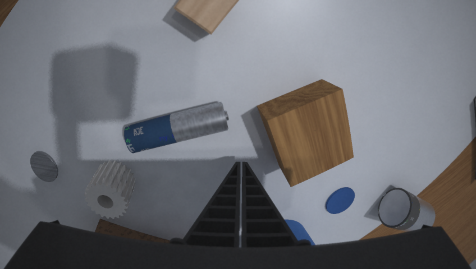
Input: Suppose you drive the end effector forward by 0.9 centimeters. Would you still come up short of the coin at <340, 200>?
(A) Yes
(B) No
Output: A
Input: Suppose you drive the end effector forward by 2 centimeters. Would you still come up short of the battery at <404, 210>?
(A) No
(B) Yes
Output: A
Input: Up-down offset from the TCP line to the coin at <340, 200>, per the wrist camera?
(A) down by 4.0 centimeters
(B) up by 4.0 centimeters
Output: A
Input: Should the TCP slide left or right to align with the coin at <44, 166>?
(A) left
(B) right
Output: A
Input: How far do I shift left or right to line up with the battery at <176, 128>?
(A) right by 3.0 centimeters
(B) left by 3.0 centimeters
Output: B
